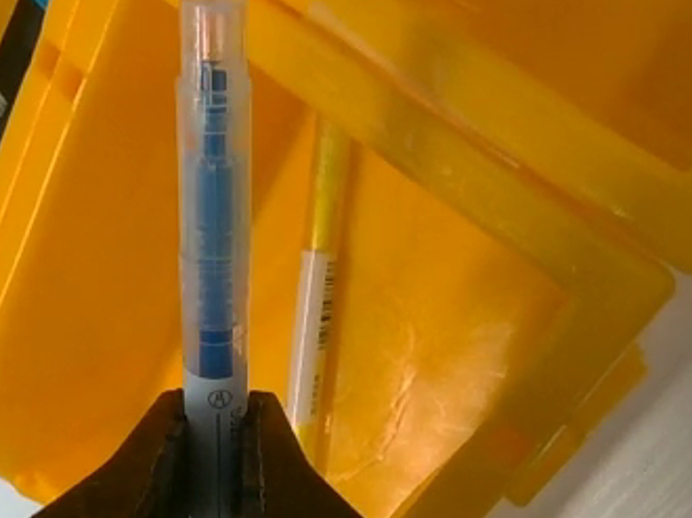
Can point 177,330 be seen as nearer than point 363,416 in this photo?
No

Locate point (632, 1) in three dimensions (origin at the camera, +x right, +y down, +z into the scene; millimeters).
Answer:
(61, -55, 187)

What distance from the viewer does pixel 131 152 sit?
183 millimetres

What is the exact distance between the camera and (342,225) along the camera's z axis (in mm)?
223

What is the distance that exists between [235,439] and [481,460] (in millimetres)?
39

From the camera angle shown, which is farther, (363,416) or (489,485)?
(363,416)

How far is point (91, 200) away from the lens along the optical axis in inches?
7.21

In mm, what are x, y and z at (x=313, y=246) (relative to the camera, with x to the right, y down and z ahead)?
(-9, -3, 219)

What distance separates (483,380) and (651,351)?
0.039 meters

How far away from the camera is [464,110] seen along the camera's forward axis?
0.126 meters

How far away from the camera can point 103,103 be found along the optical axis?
6.63 inches

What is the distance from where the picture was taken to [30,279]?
0.185 metres

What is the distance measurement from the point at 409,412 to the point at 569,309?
104 millimetres

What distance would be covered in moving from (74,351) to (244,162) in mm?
128

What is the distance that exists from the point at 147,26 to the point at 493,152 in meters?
0.078

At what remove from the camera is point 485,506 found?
0.132m

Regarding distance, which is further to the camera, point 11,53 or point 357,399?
point 11,53

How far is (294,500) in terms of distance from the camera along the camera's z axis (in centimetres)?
9.4

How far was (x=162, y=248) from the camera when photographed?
21.6cm

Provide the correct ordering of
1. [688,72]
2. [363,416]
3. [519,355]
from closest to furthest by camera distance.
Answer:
[688,72]
[519,355]
[363,416]

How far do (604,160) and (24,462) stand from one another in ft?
0.607

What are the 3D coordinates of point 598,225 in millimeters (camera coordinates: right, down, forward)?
(35, -4, 120)

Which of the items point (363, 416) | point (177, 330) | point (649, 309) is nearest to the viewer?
point (649, 309)
